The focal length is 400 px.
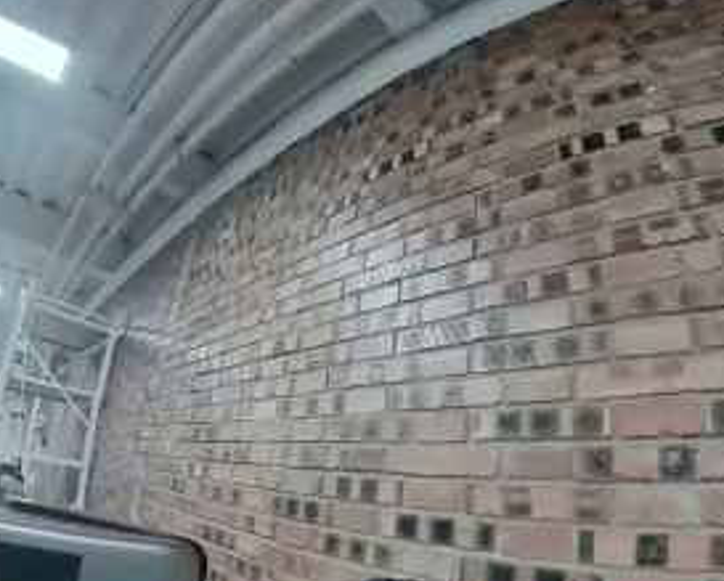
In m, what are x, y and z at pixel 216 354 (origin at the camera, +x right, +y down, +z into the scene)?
(-0.519, 0.210, 1.378)

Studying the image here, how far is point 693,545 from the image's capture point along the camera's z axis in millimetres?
336

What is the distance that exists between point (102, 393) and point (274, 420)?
196.7 centimetres

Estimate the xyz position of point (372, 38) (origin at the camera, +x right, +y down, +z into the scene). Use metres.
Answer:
(0.031, -1.140, 1.748)

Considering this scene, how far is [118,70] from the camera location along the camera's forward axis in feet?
6.79

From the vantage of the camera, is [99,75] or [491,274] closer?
[491,274]

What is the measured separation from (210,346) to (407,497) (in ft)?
3.34

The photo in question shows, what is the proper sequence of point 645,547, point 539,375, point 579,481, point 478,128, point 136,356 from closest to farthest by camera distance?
1. point 645,547
2. point 579,481
3. point 539,375
4. point 478,128
5. point 136,356

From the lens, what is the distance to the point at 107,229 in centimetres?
280.2

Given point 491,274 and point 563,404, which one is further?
point 491,274

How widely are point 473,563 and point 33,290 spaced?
8.976ft

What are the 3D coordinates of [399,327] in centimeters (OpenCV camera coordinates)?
(7.8, 7.7, 84.4)

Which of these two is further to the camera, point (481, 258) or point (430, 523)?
point (481, 258)

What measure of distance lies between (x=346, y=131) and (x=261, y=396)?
3.056 ft

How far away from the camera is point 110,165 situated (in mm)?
2233

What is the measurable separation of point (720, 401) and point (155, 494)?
1730mm

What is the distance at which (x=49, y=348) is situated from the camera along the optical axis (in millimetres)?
2666

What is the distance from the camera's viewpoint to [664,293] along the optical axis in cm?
51.7

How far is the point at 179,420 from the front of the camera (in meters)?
1.40

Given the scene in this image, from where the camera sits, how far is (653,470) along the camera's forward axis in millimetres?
416

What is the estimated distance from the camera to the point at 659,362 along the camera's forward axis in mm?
479

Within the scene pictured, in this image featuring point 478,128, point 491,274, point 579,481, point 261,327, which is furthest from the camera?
point 261,327

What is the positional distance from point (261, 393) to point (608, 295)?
899mm
